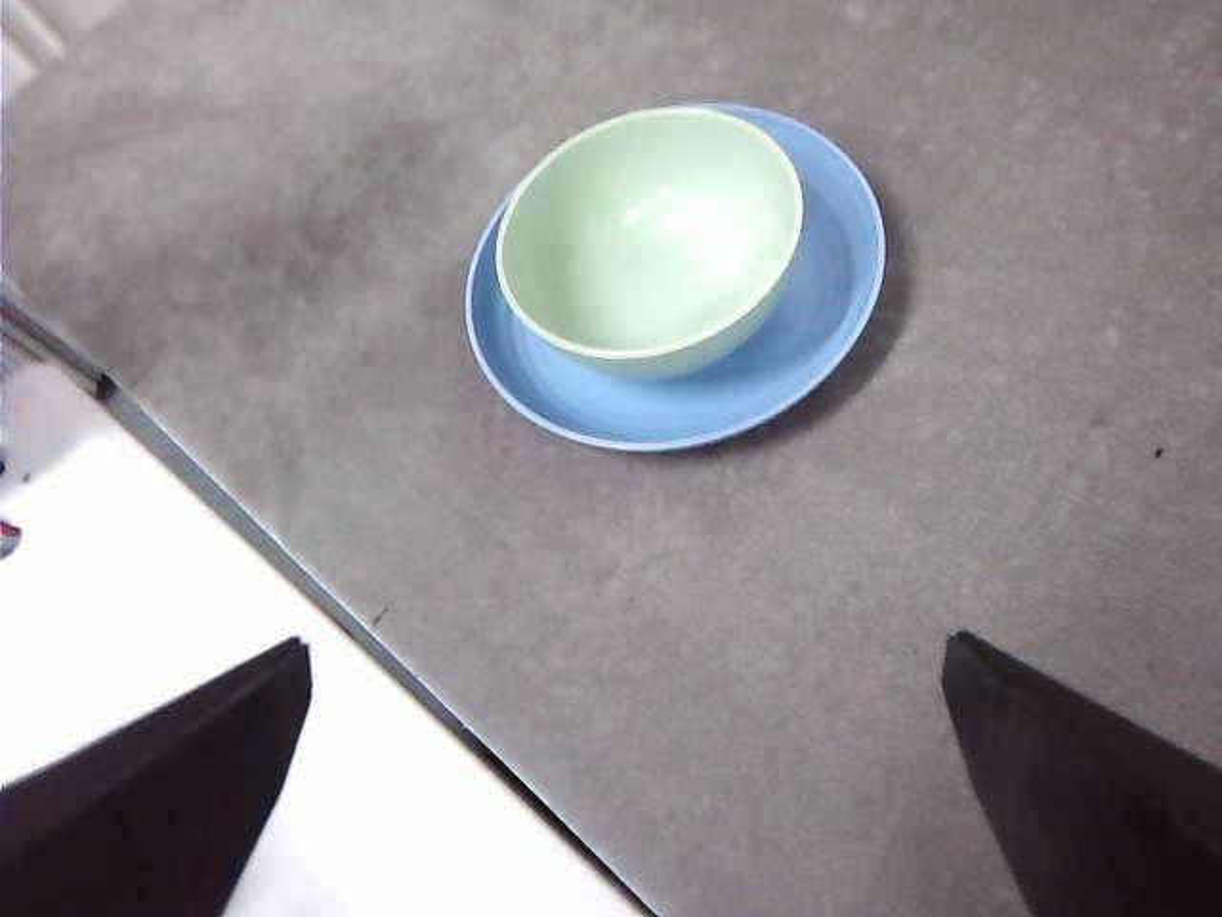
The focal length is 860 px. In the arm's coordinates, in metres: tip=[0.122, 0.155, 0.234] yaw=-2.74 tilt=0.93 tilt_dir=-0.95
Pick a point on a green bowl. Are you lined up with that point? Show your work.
Green bowl: at (646, 243)
Where the gripper would land, going straight down: (796, 840)
Error right in the image ~ -0.046 m
Error up in the image ~ 0.270 m
Image right, in the arm's axes = (cos(yaw), sin(yaw)) = (cos(-2.74), sin(-2.74)) = (-0.920, -0.391)
Image up, in the arm's axes = (-sin(yaw), cos(yaw)) = (0.391, -0.920)
Move = error right * image right + error up * image up = -0.046 * (-0.920, -0.391) + 0.270 * (0.391, -0.920) = (0.148, -0.230) m
New position = tip + move = (0.122, 0.155) + (0.148, -0.230) = (0.270, -0.075) m
Distance to move = sqrt(0.148**2 + (-0.230)**2) = 0.274 m
Lined up (within 0.02 m)? 0.274 >= 0.02, so no
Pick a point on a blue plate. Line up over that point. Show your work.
Blue plate: at (596, 409)
Where the gripper would land, going straight down: (796, 840)
Error right in the image ~ -0.072 m
Error up in the image ~ 0.183 m
Image right, in the arm's axes = (cos(yaw), sin(yaw)) = (cos(-2.74), sin(-2.74)) = (-0.920, -0.391)
Image up, in the arm's axes = (-sin(yaw), cos(yaw)) = (0.391, -0.920)
Move = error right * image right + error up * image up = -0.072 * (-0.920, -0.391) + 0.183 * (0.391, -0.920) = (0.138, -0.140) m
New position = tip + move = (0.122, 0.155) + (0.138, -0.140) = (0.260, 0.015) m
Distance to move = sqrt(0.138**2 + (-0.140)**2) = 0.197 m
Lined up before the move (within 0.02 m)? 0.197 >= 0.02, so no
